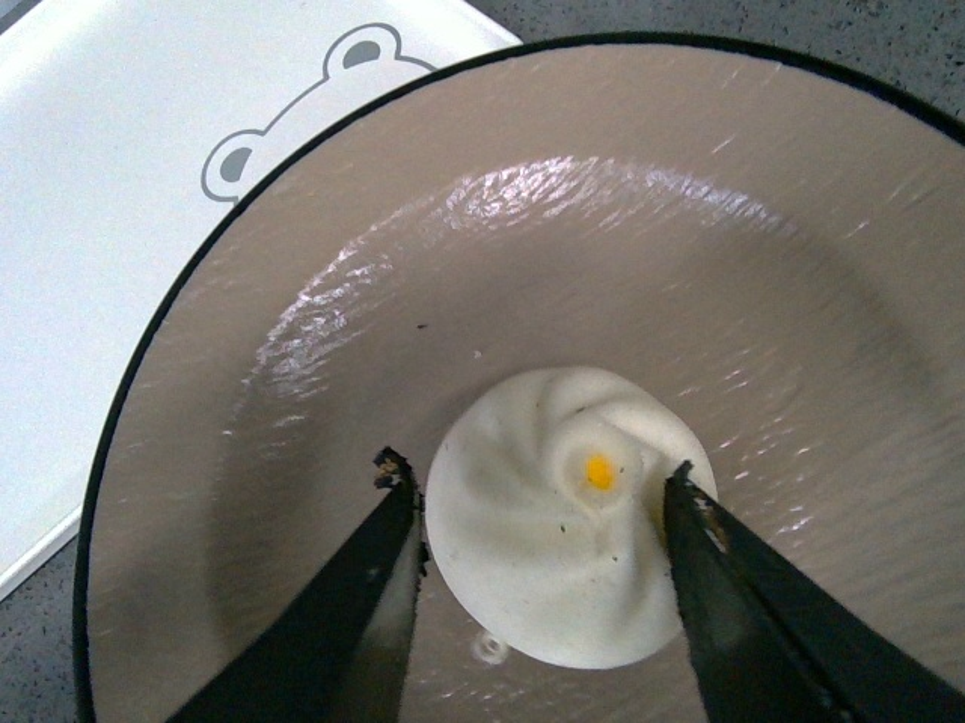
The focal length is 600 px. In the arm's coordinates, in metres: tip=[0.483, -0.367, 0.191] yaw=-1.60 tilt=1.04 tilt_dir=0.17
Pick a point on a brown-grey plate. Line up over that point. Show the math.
Brown-grey plate: at (718, 222)
Where the gripper would land: (534, 496)
Gap right in the image ≈ 0.042 m
Gap up in the image ≈ 0.070 m
Image right, in the arm's axes = (cos(yaw), sin(yaw)) = (cos(-1.60), sin(-1.60)) = (-0.029, -1.000)
Image up, in the arm's axes = (-sin(yaw), cos(yaw)) = (1.000, -0.029)
Move = gap right × image right + gap up × image up = 0.042 × (-0.029, -1.000) + 0.070 × (1.000, -0.029) = (0.069, -0.044) m
Target = tip + move = (0.483, -0.367) + (0.069, -0.044) = (0.552, -0.411) m
Distance to move = √(0.069² + (-0.044)²) = 0.082 m
Lined up before moving (within 0.02 m)? 0.082 ≥ 0.02, so no
